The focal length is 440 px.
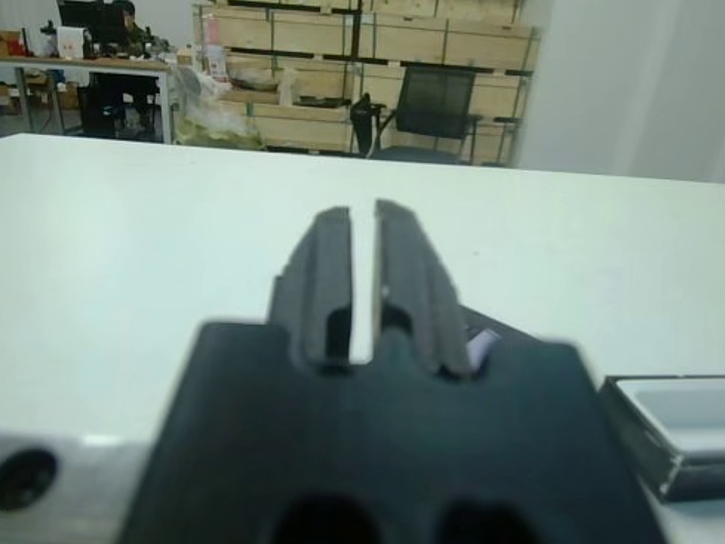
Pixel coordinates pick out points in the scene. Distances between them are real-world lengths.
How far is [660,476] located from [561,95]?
3294 mm

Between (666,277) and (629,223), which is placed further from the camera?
(629,223)

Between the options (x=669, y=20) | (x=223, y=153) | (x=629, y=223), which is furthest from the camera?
(x=669, y=20)

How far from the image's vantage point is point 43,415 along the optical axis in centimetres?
19.5

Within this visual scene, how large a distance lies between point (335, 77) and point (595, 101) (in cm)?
182.2

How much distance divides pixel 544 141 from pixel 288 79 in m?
1.922

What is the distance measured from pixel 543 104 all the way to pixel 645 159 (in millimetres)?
811

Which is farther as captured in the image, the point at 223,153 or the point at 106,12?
the point at 106,12

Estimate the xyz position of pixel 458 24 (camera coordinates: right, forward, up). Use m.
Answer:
(0.684, 3.017, 1.759)

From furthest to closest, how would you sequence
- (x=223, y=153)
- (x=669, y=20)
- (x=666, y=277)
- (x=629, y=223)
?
(x=669, y=20) > (x=223, y=153) > (x=629, y=223) > (x=666, y=277)

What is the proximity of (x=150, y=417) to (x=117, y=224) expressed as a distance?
0.262m

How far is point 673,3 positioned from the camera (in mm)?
2634

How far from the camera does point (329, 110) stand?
304.3 centimetres

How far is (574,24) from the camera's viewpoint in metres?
2.762

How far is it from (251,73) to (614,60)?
2515 mm

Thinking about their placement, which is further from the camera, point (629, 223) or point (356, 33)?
point (356, 33)

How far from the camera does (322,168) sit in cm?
62.9

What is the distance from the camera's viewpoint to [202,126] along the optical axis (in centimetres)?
283.8

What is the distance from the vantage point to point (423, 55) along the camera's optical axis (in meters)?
3.103

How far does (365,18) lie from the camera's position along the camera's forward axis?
9.994 feet

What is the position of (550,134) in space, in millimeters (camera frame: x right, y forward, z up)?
(1326, 3032, 973)

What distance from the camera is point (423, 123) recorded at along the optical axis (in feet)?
9.983

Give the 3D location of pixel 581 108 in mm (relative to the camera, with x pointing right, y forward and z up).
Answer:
(1505, 2941, 1120)
